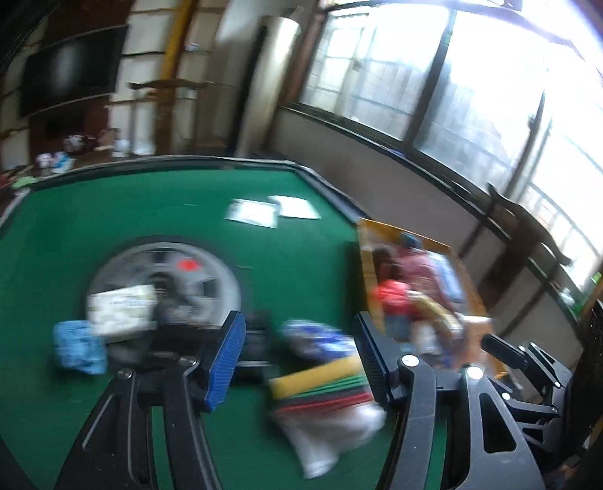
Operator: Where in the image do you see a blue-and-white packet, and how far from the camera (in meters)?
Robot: (320, 339), 0.221 m
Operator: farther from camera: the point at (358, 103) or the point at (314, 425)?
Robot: The point at (358, 103).
